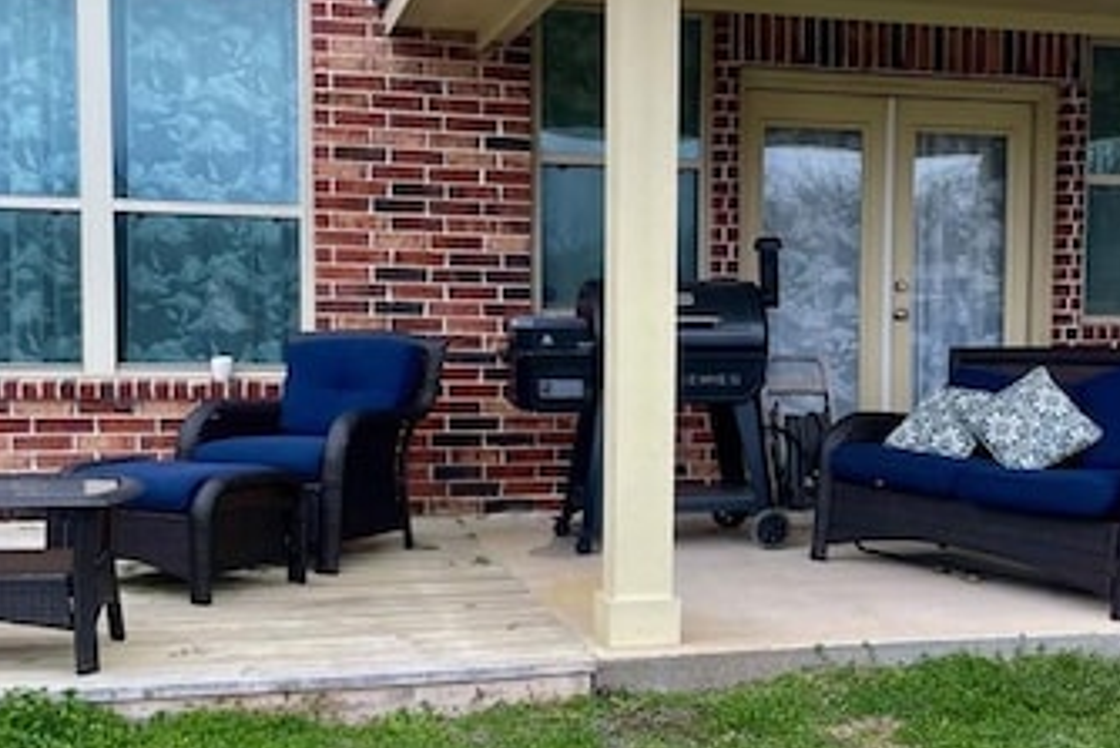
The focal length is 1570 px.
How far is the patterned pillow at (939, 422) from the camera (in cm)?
600.8
